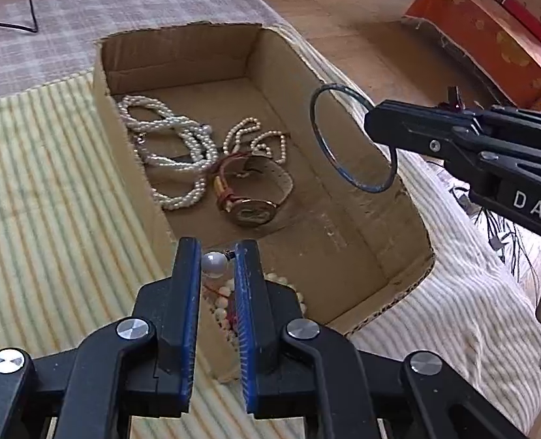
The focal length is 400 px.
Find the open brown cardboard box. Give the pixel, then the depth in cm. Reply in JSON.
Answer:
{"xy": [401, 207], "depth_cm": 29.3}

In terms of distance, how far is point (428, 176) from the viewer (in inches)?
16.33

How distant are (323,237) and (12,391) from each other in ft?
0.874

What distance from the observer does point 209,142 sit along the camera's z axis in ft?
1.002

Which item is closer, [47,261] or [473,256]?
[47,261]

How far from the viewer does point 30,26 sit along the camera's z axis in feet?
1.049

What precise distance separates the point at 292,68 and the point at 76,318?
10.44 inches

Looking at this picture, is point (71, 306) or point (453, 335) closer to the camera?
point (71, 306)

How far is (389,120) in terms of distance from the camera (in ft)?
0.579

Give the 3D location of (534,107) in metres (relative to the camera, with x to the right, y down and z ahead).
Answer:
(1.022, -0.366, 1.252)

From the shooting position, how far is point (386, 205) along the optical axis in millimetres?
303

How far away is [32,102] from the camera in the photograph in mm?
274

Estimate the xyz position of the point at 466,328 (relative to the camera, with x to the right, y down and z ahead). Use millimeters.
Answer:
(176, 103, 322)

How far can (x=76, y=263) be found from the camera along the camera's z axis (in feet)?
0.756

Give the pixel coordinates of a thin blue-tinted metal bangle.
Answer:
(350,144)

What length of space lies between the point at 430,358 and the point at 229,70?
0.337 m

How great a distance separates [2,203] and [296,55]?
0.871 feet

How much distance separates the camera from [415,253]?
0.284 m

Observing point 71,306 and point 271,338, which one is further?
point 71,306

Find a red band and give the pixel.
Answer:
(249, 204)
